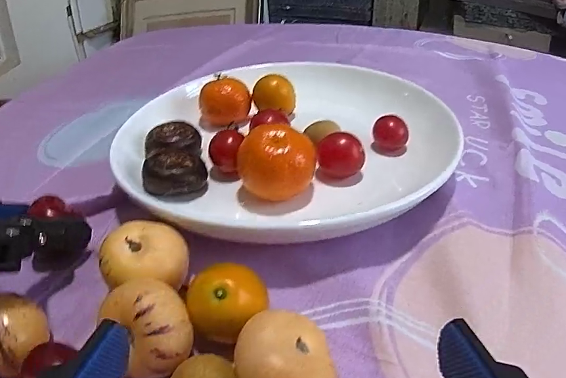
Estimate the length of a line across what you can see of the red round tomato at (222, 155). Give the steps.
Actual size ≈ 2.9 cm
Edge pixels: (219, 171), (229, 129)
Size in pixels = sqrt((229 - 219)^2 + (171 - 129)^2) = 43 px
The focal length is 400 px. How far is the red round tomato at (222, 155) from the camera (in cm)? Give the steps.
Depth = focal length * actual size / size in pixels = 400 * 2.9 / 43 = 27.0 cm
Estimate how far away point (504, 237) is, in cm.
22.3
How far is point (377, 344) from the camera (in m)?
0.175
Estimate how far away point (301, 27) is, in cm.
68.7
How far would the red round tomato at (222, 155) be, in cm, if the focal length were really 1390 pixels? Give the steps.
Depth = focal length * actual size / size in pixels = 1390 * 2.9 / 43 = 93.7 cm
